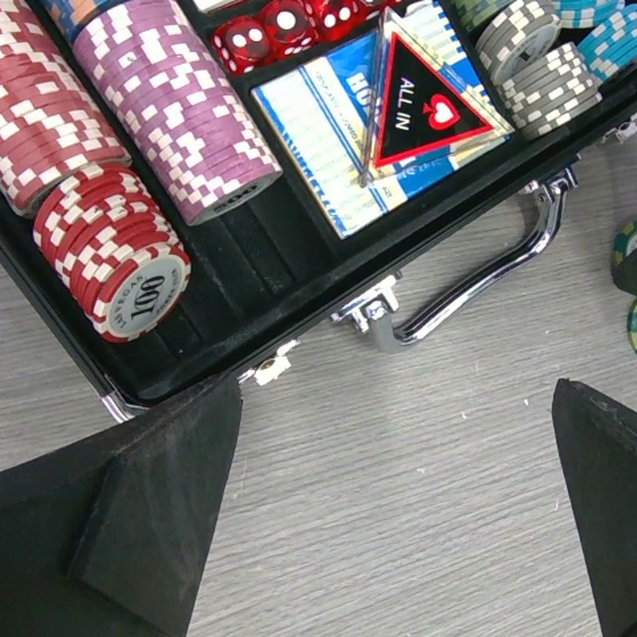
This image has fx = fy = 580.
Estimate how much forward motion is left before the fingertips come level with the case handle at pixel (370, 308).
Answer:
Roughly 6.6 centimeters.
